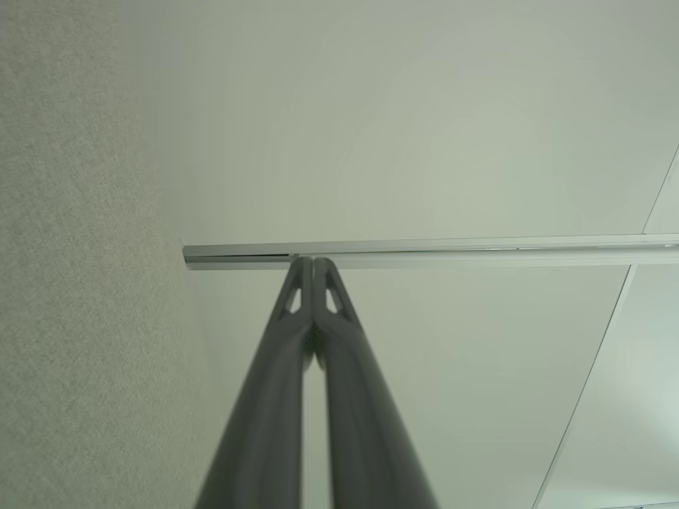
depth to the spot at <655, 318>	0.890 m
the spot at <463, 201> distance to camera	0.732 m
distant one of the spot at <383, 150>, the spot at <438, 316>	The spot at <438, 316>
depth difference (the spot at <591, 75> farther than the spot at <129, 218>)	0.336 m
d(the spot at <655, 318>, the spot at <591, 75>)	0.652 m
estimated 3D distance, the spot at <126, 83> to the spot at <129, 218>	0.124 m
